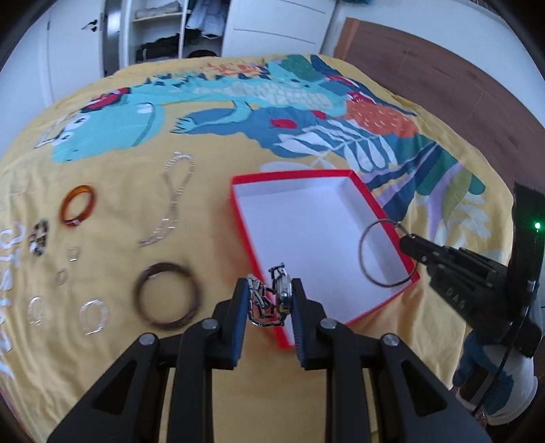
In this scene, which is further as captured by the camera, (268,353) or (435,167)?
(435,167)

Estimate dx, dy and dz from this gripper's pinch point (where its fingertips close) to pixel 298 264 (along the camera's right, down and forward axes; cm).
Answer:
(3.5, 0.7, 11.6)

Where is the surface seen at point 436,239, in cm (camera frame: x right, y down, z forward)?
(32.1, 1.8, 31.0)

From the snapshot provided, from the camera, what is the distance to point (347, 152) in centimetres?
41.2

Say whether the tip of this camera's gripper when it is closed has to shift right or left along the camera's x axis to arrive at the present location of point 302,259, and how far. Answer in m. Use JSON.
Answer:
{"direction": "right", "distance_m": 0.041}

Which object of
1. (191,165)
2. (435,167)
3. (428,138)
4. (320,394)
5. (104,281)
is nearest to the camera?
(320,394)

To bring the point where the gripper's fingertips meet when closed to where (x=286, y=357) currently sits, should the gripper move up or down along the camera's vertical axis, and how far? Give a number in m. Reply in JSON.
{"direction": "down", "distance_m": 0.094}

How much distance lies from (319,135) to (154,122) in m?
0.36

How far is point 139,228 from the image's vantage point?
23.0cm

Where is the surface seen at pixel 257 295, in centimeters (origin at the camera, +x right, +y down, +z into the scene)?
(-0.8, 4.1, 12.6)

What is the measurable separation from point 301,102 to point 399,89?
672 millimetres

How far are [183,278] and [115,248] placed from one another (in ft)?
0.33

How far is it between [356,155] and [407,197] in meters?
0.15

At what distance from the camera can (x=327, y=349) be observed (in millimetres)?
64

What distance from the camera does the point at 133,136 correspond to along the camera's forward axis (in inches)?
12.90

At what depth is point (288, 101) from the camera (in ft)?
1.69

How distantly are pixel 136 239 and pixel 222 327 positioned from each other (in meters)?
0.21

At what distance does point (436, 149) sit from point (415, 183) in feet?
0.49

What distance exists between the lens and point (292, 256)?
25.2 cm

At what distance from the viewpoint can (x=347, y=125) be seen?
50.1cm

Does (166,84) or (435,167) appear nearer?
(435,167)

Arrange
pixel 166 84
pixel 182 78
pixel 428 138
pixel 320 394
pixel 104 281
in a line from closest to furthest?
pixel 320 394 < pixel 104 281 < pixel 428 138 < pixel 166 84 < pixel 182 78

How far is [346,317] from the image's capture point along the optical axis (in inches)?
8.70

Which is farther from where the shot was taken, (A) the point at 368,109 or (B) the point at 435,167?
(A) the point at 368,109

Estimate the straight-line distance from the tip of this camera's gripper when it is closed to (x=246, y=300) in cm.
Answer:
3.4

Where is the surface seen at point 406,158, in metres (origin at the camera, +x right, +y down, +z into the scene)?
(0.349, -0.181, 0.428)

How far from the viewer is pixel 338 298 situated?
23.3 centimetres
